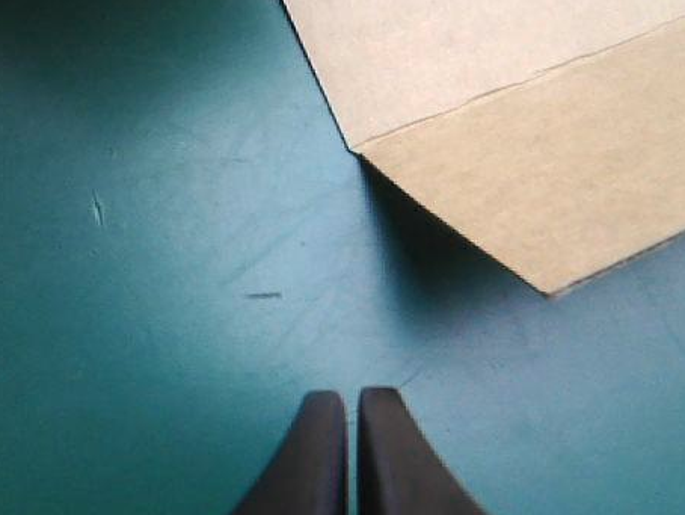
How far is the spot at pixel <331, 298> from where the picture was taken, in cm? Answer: About 19.9 centimetres.
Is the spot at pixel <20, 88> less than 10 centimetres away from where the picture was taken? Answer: no
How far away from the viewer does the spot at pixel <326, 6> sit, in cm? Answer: The spot at pixel <326, 6> sits about 21.6 centimetres away.
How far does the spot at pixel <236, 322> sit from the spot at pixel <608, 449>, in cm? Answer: About 10.5 centimetres, straight-line.
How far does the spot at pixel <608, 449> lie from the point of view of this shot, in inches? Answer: It's roughly 7.9 inches from the lens.
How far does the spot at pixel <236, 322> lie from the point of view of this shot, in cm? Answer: The depth is 19.5 centimetres.
